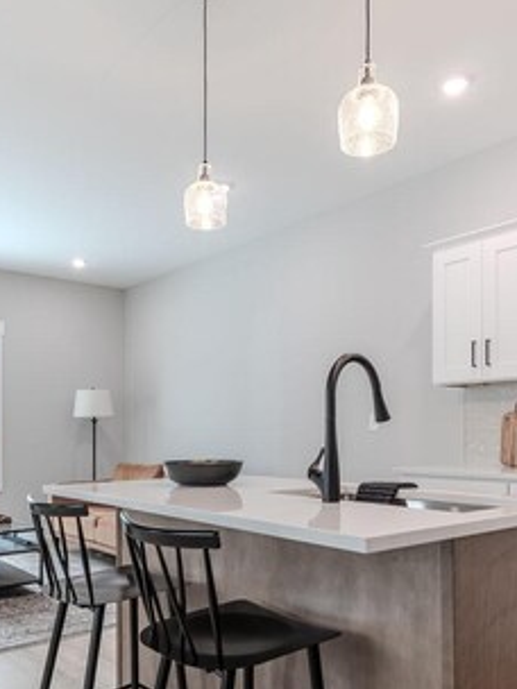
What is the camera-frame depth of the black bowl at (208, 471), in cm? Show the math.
Edge pixels: (163, 466), (243, 466)
Actual size across the view ~ 28.1 cm
Size in pixels = 243 - 163 = 80 px
Focal length ~ 660 px
Depth = focal length * actual size / size in pixels = 660 * 28.1 / 80 = 231.8 cm
